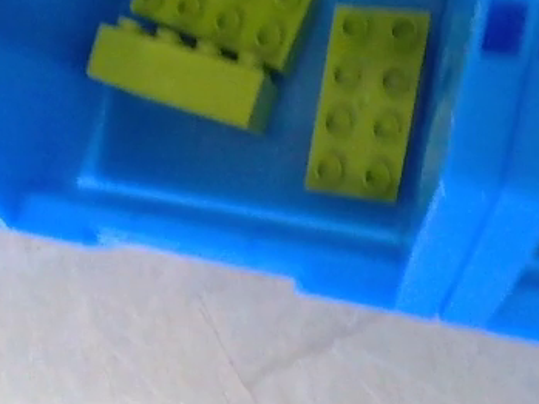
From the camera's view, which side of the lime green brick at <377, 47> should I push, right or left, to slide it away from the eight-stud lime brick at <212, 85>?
Left.

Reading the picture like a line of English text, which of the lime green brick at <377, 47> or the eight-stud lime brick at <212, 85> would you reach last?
The lime green brick.

